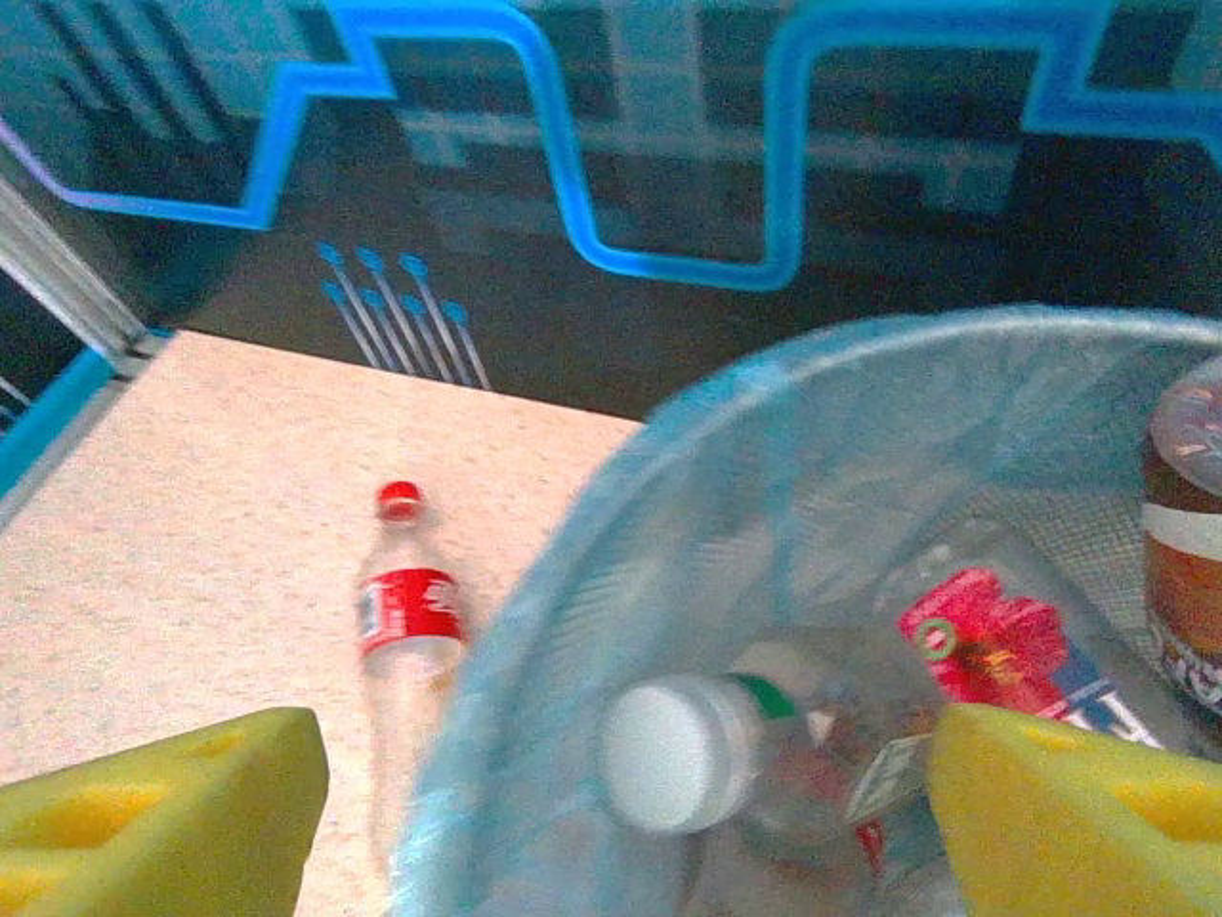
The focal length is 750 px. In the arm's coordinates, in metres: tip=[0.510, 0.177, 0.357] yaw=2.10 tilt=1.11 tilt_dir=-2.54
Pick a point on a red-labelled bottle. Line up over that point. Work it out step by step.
Red-labelled bottle: pixel (407, 612)
Spot straight below the gripper: below the image
Offset right in the image ~ -0.166 m
Offset up in the image ~ 0.162 m
Image right, in the arm's axes = (cos(yaw), sin(yaw)) = (cos(2.10), sin(2.10)) = (-0.505, 0.863)
Image up, in the arm's axes = (-sin(yaw), cos(yaw)) = (-0.863, -0.505)
Move = offset right * image right + offset up * image up = -0.166 * (-0.505, 0.863) + 0.162 * (-0.863, -0.505) = (-0.056, -0.225) m
Target = tip + move = (0.510, 0.177) + (-0.056, -0.225) = (0.454, -0.048) m
Distance to move = sqrt((-0.056)**2 + (-0.225)**2) = 0.232 m
Lined up to begin with (within 0.02 m)? 0.232 >= 0.02, so no
